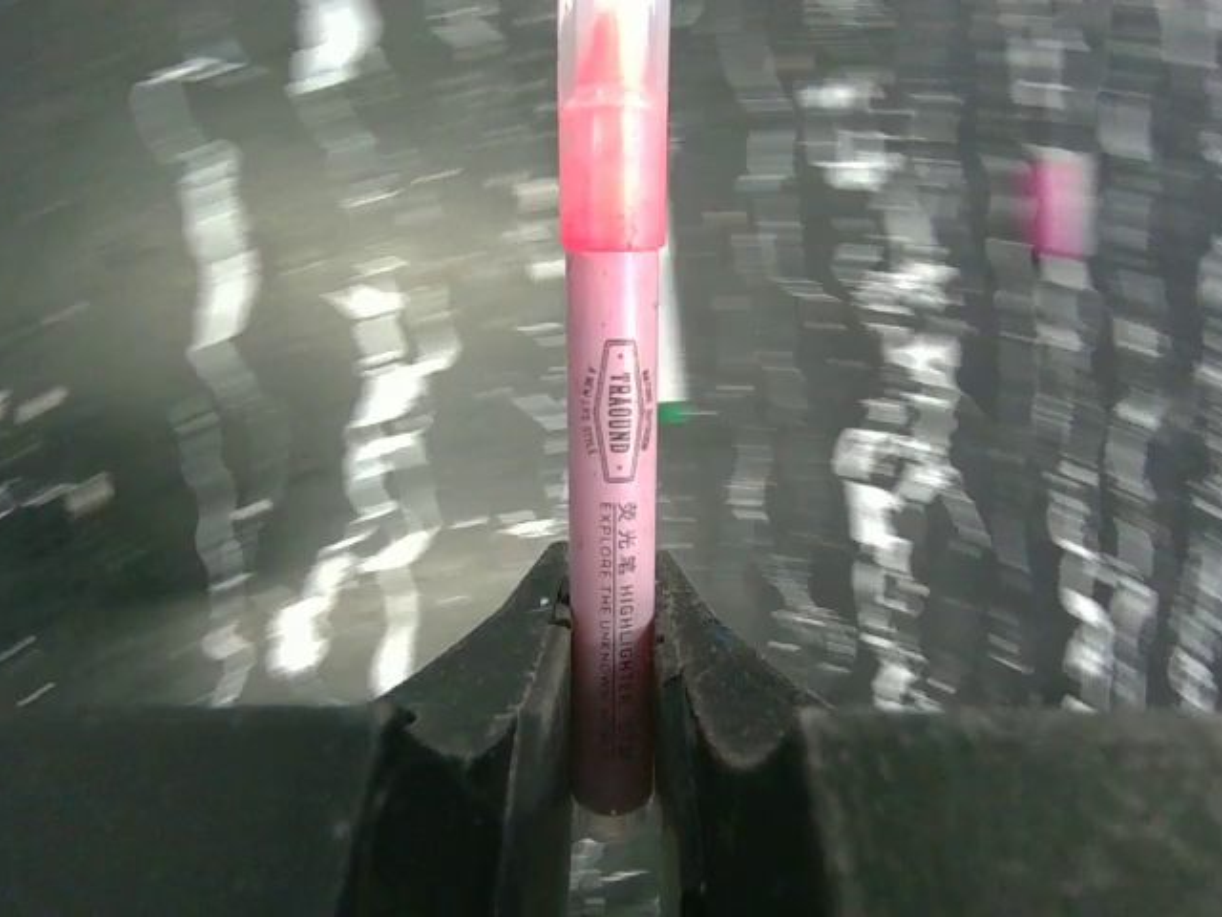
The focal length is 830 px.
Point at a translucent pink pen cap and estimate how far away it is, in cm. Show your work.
Pixel: (596, 125)
Edge pixels: (560, 126), (667, 126)
Apparent span = 667 - 560 = 107 px
Actual span ≈ 1.2 cm
Distance from the camera = focal length * actual span / apparent span = 830 * 1.2 / 107 = 9.3 cm
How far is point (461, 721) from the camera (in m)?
0.073
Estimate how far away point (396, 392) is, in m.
0.240
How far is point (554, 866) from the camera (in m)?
0.093
